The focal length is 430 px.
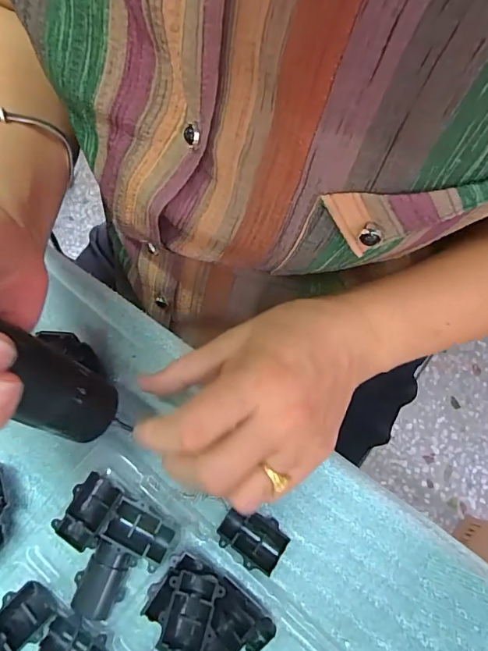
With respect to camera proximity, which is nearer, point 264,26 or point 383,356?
point 264,26

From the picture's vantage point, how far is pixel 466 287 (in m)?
0.250

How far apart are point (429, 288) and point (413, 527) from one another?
139mm

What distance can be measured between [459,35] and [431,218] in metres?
0.065

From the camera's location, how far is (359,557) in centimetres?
25.0

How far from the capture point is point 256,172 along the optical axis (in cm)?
19.6

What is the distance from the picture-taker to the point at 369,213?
0.612 feet

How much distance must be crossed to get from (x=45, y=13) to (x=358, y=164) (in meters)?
0.157

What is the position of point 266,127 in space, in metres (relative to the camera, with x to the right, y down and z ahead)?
(0.009, -0.082, 0.180)

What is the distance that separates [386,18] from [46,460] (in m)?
0.288

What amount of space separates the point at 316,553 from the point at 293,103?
0.234m

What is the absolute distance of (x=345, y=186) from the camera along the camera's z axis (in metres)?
0.184

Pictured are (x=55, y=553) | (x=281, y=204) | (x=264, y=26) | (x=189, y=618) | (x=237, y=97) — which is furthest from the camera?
(x=55, y=553)

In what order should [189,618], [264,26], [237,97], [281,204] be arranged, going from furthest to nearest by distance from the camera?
1. [189,618]
2. [281,204]
3. [237,97]
4. [264,26]

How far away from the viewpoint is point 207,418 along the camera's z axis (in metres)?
0.193

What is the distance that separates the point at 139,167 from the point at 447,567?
27.8 centimetres

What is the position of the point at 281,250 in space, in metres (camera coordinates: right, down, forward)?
(0.019, -0.038, 0.219)

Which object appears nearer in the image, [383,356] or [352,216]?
[352,216]

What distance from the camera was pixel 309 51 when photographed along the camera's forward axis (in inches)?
5.99

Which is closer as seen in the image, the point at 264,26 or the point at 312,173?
the point at 264,26

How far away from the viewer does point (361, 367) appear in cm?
24.6

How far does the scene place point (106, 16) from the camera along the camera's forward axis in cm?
18.6

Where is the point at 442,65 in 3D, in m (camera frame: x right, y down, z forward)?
(0.068, -0.089, 0.149)
